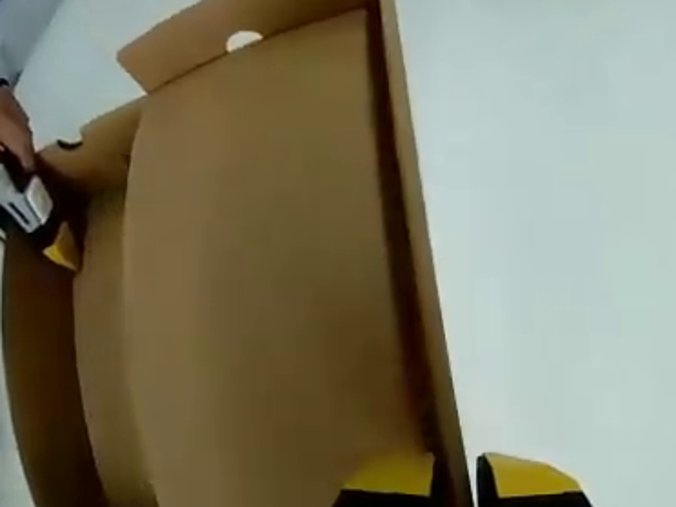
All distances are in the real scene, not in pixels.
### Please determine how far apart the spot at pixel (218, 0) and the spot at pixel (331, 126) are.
They're about 4.0 in apart.

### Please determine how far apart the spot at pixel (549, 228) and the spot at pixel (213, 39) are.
They're about 9.9 in apart.

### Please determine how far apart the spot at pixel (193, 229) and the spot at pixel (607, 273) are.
They're about 10.7 in apart.

